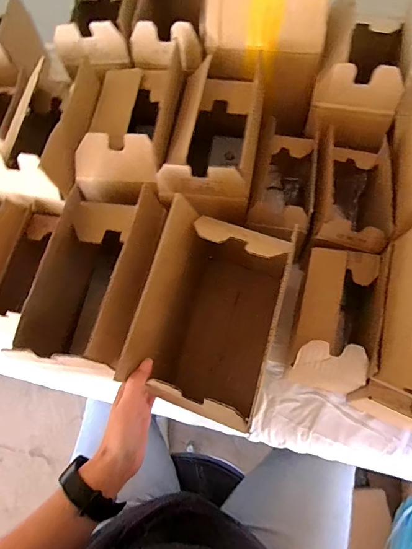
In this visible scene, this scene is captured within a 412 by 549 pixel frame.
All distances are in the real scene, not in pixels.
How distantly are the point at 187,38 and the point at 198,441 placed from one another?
1.089 metres

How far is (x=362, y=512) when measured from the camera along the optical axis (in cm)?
90.7

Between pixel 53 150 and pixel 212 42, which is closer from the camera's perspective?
pixel 53 150

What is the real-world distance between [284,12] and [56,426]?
1355mm

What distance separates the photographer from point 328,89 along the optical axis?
1.765ft

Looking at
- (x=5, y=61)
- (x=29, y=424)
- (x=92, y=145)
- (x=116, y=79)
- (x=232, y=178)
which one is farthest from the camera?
(x=29, y=424)

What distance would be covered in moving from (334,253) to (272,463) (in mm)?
379

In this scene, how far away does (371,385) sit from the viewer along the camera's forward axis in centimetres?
44.6

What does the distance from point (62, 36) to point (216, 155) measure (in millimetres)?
329

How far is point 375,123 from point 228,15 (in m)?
0.278

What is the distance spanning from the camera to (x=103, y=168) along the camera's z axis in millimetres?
549

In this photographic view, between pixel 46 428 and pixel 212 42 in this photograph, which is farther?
pixel 46 428

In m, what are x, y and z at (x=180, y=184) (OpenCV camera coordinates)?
(-0.034, -0.119, 0.480)

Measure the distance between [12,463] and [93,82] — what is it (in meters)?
1.140

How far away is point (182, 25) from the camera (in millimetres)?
577

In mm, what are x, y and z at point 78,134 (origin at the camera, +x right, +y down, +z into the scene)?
(-192, -210, 545)

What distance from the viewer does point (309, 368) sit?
0.455 meters

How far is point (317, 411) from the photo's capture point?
54.2cm

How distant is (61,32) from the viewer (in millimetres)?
613

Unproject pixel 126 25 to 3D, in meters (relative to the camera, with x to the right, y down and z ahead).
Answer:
(-0.133, -0.419, 0.608)

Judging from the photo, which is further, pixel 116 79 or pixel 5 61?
pixel 5 61

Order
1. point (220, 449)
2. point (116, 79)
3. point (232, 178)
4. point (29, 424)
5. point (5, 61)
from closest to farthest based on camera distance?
point (232, 178) → point (116, 79) → point (5, 61) → point (220, 449) → point (29, 424)

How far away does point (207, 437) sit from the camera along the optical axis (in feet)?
3.795
